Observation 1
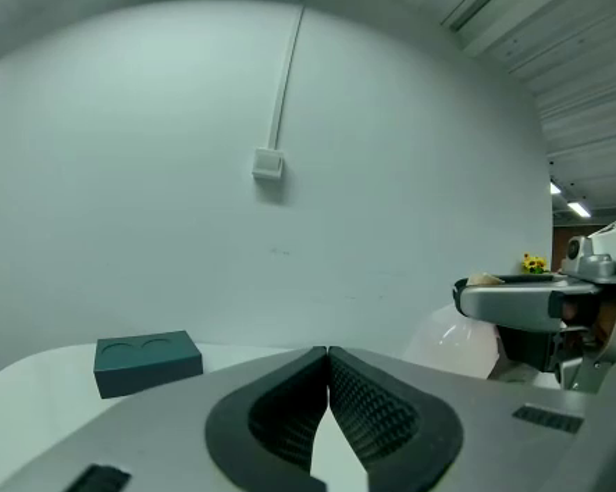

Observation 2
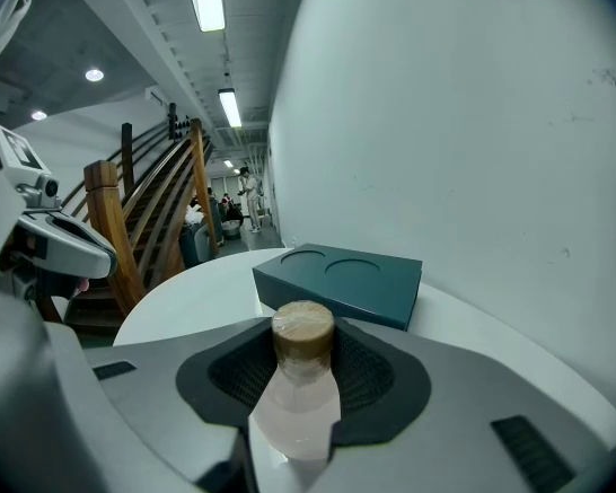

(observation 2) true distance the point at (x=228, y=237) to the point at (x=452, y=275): 4213 millimeters
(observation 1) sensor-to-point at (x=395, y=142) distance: 726 millimeters
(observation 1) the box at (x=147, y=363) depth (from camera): 368 millimeters
